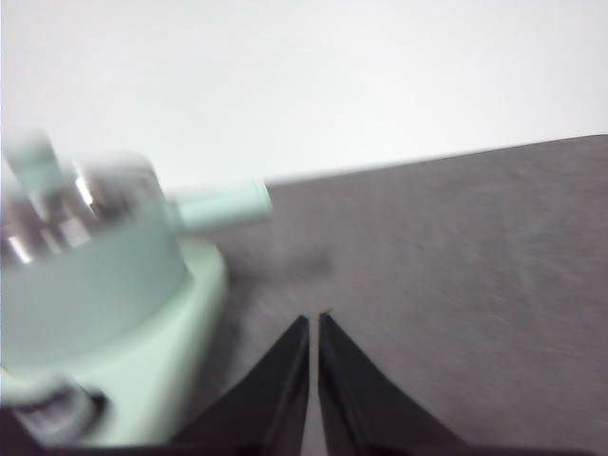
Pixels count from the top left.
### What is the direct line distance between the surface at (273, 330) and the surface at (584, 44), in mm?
approximately 634 mm

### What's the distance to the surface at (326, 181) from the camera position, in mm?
approximately 706 mm

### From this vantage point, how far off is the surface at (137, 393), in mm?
approximately 255 mm

